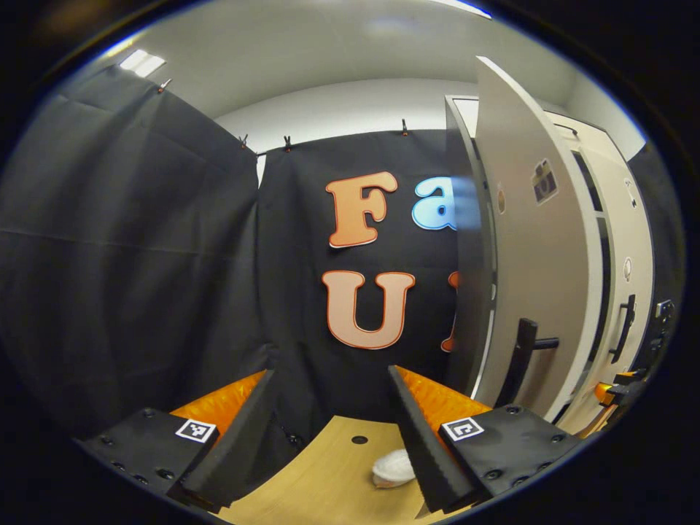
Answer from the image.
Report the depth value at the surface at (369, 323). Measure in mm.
786 millimetres
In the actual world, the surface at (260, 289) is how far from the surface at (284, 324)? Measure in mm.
189 millimetres
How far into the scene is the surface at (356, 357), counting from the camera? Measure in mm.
787 millimetres
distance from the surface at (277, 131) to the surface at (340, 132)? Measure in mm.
397 millimetres
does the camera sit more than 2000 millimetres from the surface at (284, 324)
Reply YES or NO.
NO
